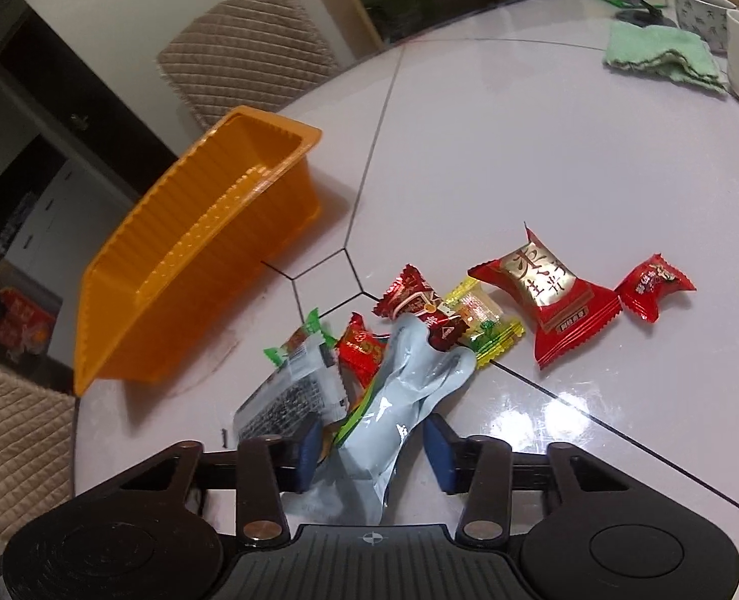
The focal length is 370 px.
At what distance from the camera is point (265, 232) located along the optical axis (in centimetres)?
27.4

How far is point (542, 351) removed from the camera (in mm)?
153

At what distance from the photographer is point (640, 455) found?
0.124 metres

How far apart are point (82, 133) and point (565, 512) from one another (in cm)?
340.3

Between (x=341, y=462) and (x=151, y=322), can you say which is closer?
(x=341, y=462)

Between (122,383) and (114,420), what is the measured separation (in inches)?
1.58

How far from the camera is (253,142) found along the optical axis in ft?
1.215

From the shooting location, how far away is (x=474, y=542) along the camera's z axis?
0.052m

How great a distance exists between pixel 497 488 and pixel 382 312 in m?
0.143

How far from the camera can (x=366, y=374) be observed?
180 mm

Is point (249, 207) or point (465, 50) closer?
point (249, 207)

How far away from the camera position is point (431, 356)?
0.552ft

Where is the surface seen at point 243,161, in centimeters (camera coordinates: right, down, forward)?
(-14.2, -16.0, 39.2)

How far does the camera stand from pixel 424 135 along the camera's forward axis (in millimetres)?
300

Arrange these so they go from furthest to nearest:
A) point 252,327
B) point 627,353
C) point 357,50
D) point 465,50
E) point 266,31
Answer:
point 357,50
point 266,31
point 465,50
point 252,327
point 627,353

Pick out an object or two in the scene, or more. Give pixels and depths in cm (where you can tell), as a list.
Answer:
- green-edged packet (300,341): 21.4 cm
- yellow-green packet (484,321): 17.8 cm
- larger red-and-gold packet (544,296): 15.3 cm
- folded green cloth (660,54)
- small red sweet (653,286): 14.1 cm
- pale grey-blue pouch (403,386): 16.5 cm

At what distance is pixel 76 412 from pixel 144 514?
460 mm

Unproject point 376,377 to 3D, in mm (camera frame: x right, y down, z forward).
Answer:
(3, 35, 168)
